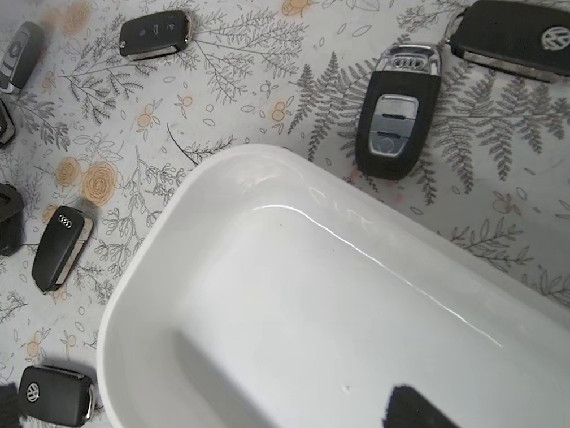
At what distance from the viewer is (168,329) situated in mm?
253

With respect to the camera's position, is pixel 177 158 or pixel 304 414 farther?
pixel 177 158

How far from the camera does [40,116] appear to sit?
33.6 centimetres

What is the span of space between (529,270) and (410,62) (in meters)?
0.123

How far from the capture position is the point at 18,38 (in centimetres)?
34.1

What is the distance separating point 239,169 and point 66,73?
247mm

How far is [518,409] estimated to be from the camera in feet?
0.707

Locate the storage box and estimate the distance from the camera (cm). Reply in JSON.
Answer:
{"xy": [310, 292], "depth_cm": 24.3}

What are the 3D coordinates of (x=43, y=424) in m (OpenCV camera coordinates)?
(-0.189, 0.154, 0.272)

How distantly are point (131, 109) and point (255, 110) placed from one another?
11.6 cm

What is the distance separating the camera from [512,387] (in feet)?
0.713

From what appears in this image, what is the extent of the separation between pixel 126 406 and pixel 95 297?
0.115 metres

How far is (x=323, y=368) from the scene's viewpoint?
23.4 centimetres

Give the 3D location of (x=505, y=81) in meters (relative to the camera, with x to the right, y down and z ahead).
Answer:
(0.122, -0.072, 0.247)

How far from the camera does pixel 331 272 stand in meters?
0.243

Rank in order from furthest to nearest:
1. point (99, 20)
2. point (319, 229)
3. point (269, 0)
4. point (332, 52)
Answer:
point (99, 20), point (269, 0), point (332, 52), point (319, 229)

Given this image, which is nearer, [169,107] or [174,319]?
[174,319]

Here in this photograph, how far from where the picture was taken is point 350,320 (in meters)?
0.235
